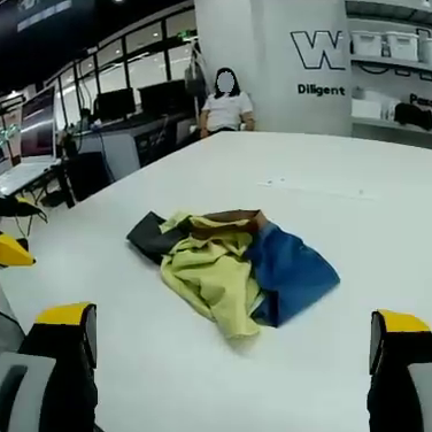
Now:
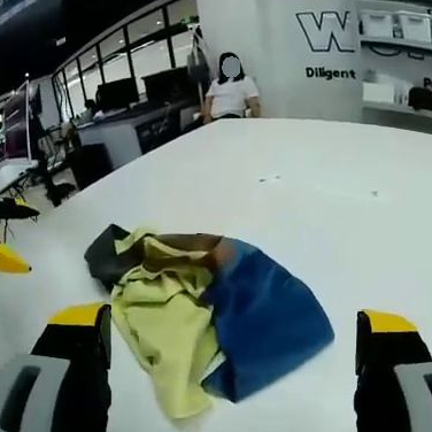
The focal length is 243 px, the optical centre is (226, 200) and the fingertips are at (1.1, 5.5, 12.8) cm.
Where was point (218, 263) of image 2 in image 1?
[259, 226]
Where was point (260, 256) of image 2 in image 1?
[279, 232]
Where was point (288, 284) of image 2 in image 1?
[302, 248]
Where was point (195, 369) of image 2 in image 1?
[246, 304]
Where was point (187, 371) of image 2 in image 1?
[243, 304]
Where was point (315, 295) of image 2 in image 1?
[322, 256]
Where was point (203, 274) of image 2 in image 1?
[245, 237]
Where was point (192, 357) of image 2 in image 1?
[245, 294]
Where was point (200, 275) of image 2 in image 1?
[241, 239]
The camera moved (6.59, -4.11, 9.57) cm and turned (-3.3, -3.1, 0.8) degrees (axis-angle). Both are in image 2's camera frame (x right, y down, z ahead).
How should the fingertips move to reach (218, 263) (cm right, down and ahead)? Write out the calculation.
In image 1: (259, 226)
Lens distortion: small
Corrected for the turn = (259, 226) rotated by (3.3, 3.1, -0.8) degrees = (273, 212)
Disparity in x = 273 - 218 = 55 px
Pixels from centre = 273 - 226 = 47 px
Depth = (focal length × move right - pixels from centre × move ahead) / disparity = (243 × 6.59 - 47 × 9.57) / 55 = (1601.37 - 449.79) / 55 = 1151.58 / 55 = 20.9 cm
Right of the camera ≈ -0.6 cm
Down from the camera ≈ 5.6 cm
Offset = (right, down, depth) - fingertips = (-0.6, 5.6, 20.9) - (1.1, 5.5, 12.8) = (-1.7, 0.1, 8.1) cm
If I closed now, would that point be between the fingertips? no
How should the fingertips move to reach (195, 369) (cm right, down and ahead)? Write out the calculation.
In image 1: (246, 304)
Lens distortion: too large to triangulate
Depth ≈ 17.7 cm
Right of the camera ≈ -2.7 cm
Down from the camera ≈ 15.1 cm
Offset = (right, down, depth) - fingertips = (-2.7, 15.1, 17.7) - (1.1, 5.5, 12.8) = (-3.8, 9.6, 4.9) cm
If I closed now, would that point be between the fingertips? no
